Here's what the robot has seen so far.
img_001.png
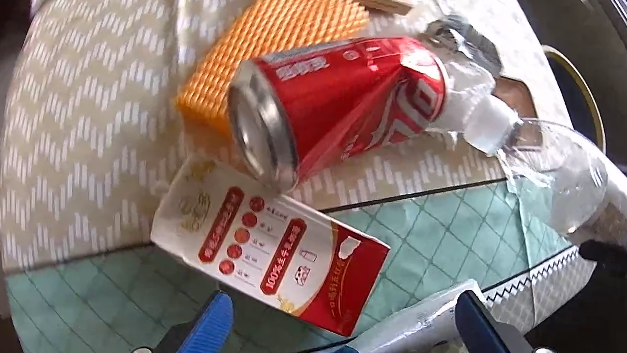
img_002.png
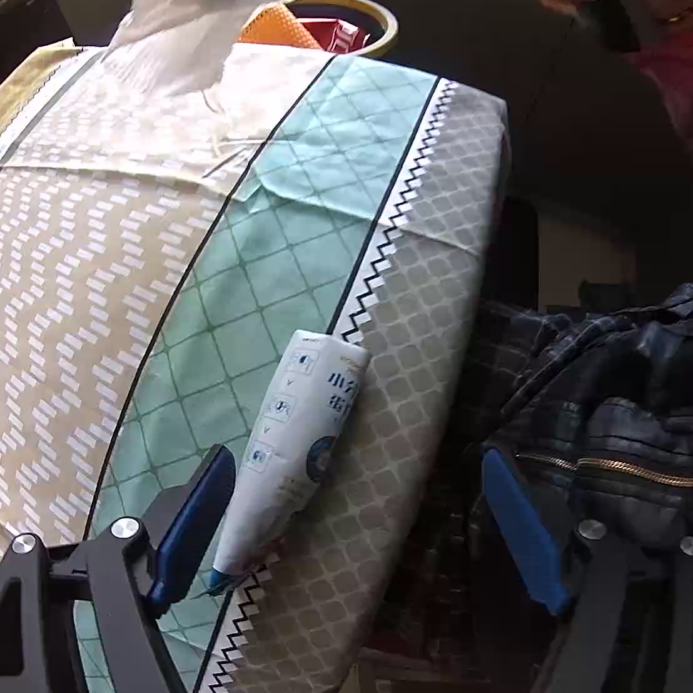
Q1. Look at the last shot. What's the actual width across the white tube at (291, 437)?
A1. I'd say 3.2 cm.

